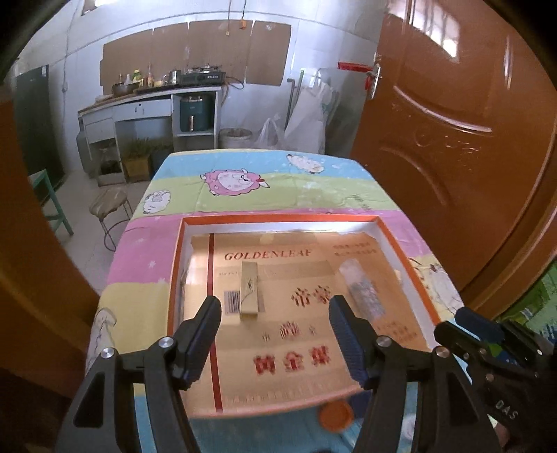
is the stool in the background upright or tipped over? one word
upright

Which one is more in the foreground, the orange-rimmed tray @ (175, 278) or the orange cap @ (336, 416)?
orange cap

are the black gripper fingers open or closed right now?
open, with nothing between them

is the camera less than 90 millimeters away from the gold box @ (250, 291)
No

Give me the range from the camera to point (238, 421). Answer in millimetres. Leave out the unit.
137

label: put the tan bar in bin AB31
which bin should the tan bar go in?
bin AB31

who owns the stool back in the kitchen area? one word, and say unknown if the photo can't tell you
unknown

